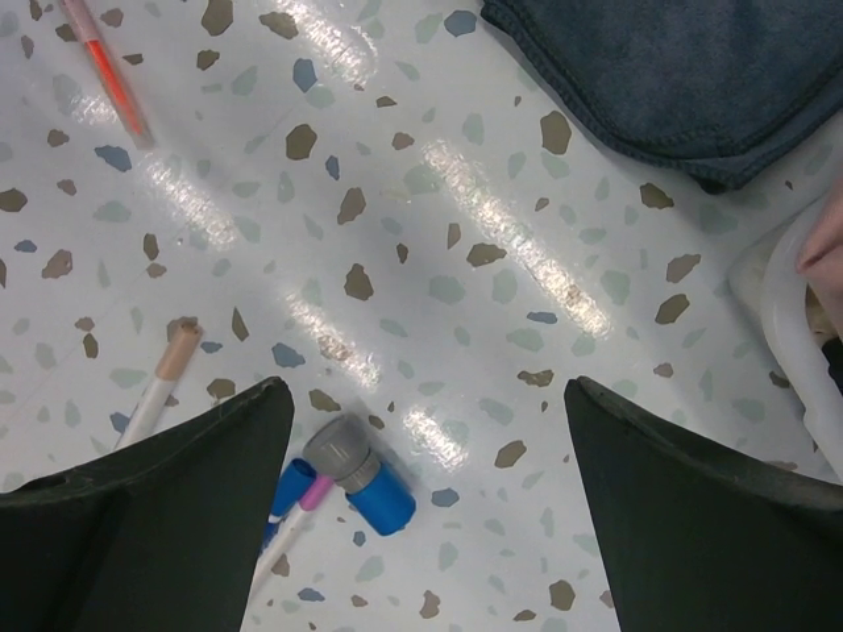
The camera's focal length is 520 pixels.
Prompt: From the viewpoint of someone looking back toward the camera, is the folded dark blue cloth at 659,78 on their left or right?
Response: left

Prompt: I want a half-size crop that excludes the part of the folded dark blue cloth at 659,78. Which half do I discard, right or left?
Response: right

Prompt: If you push the pink-tipped pen at 297,516 sideways from its left side, as seen from the camera, does it move away from the gripper or toward the gripper?
Response: toward the gripper

Prompt: Measuring the pink-tipped pen at 297,516's sideways offset from the gripper along the camera's left-to-right axis, is it negative or positive?
Response: negative

